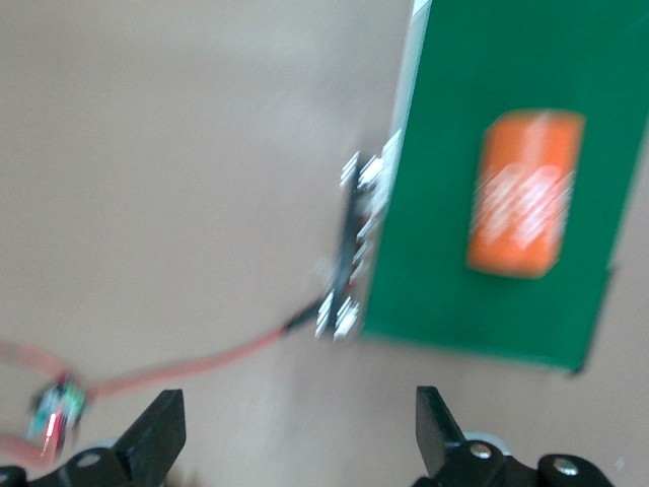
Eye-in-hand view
**the point at column 343, row 127 or the point at column 575, row 145 nearer to camera**
The point at column 575, row 145 is the nearer one.

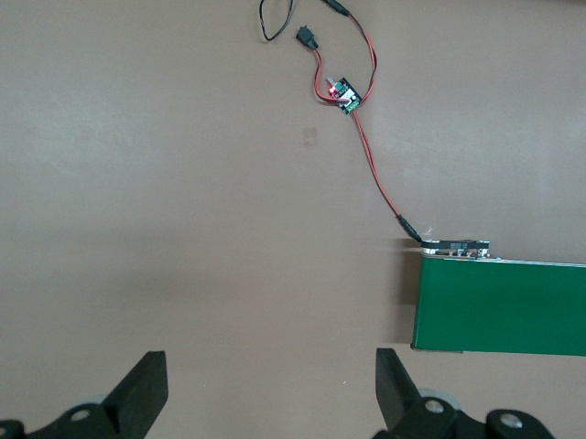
**the point at column 438, row 298 or the point at column 349, row 386 nearer to camera**
The point at column 438, row 298 is the nearer one.

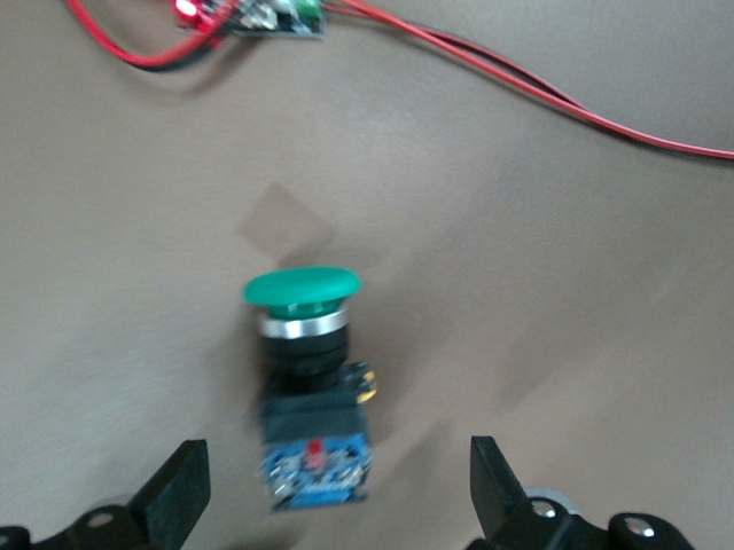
**the point at column 699, row 528 or the point at column 284, row 360 nearer to camera**
The point at column 284, row 360 is the nearer one.

